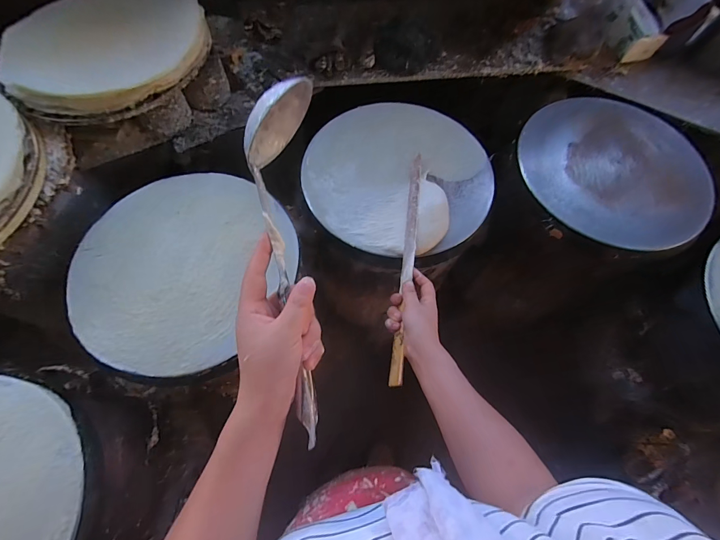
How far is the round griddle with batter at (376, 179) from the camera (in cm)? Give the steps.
Edge pixels: (300, 177), (493, 177)
Physical size ~ 37.0 cm
Size in the image = 493 - 300 = 193 px
Focal length ~ 340 px
Depth = focal length * physical size / size in the image = 340 * 37.0 / 193 = 65.2 cm
